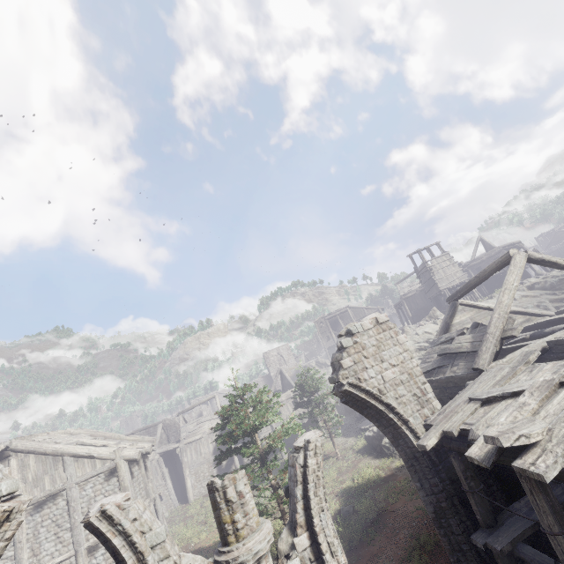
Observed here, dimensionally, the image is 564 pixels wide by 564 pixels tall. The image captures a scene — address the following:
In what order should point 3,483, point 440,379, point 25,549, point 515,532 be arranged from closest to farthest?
1. point 3,483
2. point 515,532
3. point 440,379
4. point 25,549

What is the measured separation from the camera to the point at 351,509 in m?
15.1

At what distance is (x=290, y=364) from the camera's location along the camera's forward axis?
60969 mm

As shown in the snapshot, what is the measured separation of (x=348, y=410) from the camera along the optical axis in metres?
35.4

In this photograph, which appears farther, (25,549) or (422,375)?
(25,549)

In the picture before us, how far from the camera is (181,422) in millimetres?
33938

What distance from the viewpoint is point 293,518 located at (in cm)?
708

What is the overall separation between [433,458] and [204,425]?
29.4 m

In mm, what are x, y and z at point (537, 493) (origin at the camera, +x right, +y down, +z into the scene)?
(4824, 4007, 5332)

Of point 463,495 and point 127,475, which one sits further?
point 127,475

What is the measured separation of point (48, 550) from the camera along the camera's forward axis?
13.5 meters

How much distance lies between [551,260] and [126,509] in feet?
50.1

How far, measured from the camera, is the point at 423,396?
31.2 feet

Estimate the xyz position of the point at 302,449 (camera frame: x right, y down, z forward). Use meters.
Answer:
(0.56, 4.56, 7.66)

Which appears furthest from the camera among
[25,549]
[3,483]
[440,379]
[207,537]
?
[207,537]

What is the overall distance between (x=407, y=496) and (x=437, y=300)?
26.7 meters

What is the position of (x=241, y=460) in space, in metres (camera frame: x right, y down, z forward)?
(-4.35, 19.35, 30.58)

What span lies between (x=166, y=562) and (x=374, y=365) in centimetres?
728

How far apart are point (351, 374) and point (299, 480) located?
3.30m

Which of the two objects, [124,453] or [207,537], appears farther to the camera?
[207,537]

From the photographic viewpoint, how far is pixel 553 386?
556 centimetres

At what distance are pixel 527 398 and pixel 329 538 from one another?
5.52 m

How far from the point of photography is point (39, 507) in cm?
1415
